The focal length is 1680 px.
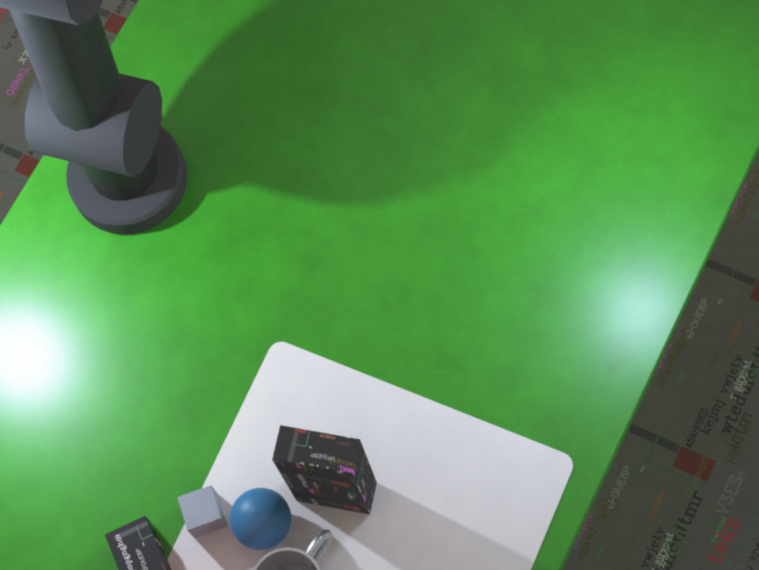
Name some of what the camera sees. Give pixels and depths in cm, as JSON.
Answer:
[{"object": "block", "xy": [202, 511], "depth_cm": 181.0}, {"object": "ball", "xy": [260, 519], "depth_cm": 177.3}]

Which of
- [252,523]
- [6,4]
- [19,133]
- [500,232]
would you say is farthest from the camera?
[19,133]

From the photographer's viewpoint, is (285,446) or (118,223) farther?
(118,223)

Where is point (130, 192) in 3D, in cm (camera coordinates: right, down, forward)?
(-28.9, -10.7, 194.7)

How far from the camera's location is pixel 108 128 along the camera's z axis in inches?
70.64

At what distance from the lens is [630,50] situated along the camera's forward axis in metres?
2.007

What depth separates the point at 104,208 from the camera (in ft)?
6.430

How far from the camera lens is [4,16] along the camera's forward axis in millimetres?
3117

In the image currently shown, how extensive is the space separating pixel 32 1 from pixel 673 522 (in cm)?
147.9

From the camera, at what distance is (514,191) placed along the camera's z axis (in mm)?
1955

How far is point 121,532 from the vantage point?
181.1 centimetres

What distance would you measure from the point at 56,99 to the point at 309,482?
1.574 ft

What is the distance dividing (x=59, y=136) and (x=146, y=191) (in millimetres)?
173

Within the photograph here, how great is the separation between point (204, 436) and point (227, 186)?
307mm

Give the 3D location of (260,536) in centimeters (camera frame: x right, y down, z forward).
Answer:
(-12.6, 26.6, 177.7)

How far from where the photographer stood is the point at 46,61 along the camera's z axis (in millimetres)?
1694

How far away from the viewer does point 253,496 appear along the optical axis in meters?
1.787

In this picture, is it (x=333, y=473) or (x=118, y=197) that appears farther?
(x=118, y=197)
